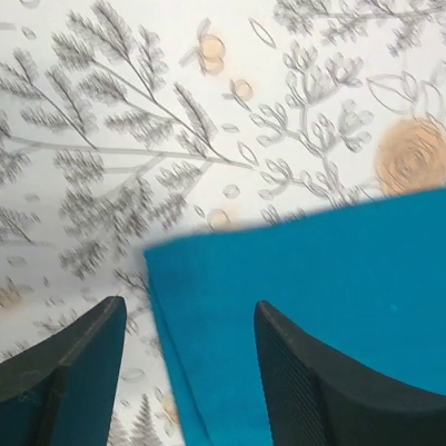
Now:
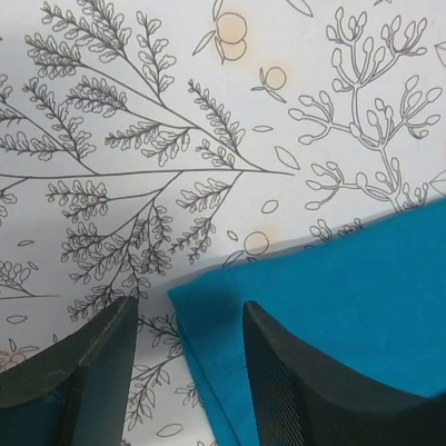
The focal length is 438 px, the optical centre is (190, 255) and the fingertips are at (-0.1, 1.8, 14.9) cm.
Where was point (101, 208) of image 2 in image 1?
[96, 176]
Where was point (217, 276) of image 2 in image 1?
[186, 245]
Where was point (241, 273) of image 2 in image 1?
[206, 243]
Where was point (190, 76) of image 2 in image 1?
[177, 80]
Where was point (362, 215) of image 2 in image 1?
[304, 206]
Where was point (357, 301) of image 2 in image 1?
[298, 278]
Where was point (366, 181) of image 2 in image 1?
[309, 179]
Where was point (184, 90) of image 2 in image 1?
[171, 90]
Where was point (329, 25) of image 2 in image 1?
[287, 55]
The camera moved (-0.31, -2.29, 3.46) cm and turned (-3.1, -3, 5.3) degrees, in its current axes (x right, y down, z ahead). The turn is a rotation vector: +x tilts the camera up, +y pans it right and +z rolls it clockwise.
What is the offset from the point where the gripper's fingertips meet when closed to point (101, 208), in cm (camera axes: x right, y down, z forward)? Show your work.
Same point in image 1: (96, 176)
Lens distortion: small
Without the rotation = (96, 176) rotated by (3.1, 3, -5.3) degrees = (111, 160)
Parallax in y = 160 - 208 = -48 px
Pixels from centre = 160 - 255 = -95 px
Depth = (focal length * move down - pixels from centre * move ahead) / parallax = (438 * (-2.29) - (-95) * 3.46) / (-48) = (-1003.02 - (-328.7)) / (-48) = -674.32 / (-48) = 14.0 cm
Right of the camera = (x - centre x) * depth / focal length = (101 - 190) * 14.0 / 438 = -2.8 cm
Down from the camera = (y - centre y) * depth / focal length = (208 - 255) * 14.0 / 438 = -1.5 cm
Offset = (right, down, depth) - fingertips = (-2.8, -1.5, 14.0) - (-0.1, 1.8, 14.9) = (-2.7, -3.3, -0.9) cm
Between the fingers? no
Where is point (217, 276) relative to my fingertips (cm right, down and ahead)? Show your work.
Same point in image 1: (186, 245)
Lens distortion: small
Without the rotation = (186, 245) rotated by (3.1, 3, -5.3) degrees = (207, 221)
Parallax in y = 221 - 276 = -55 px
Pixels from centre = 221 - 255 = -34 px
Depth = (focal length * move down - pixels from centre * move ahead) / parallax = (438 * (-2.29) - (-34) * 3.46) / (-55) = (-1003.02 - (-117.64)) / (-55) = -885.38 / (-55) = 16.1 cm
Right of the camera = (x - centre x) * depth / focal length = (217 - 190) * 16.1 / 438 = 1.0 cm
Down from the camera = (y - centre y) * depth / focal length = (276 - 255) * 16.1 / 438 = 0.8 cm
Offset = (right, down, depth) - fingertips = (1.0, 0.8, 16.1) - (-0.1, 1.8, 14.9) = (1.1, -1.0, 1.2) cm
Between the fingers? maybe
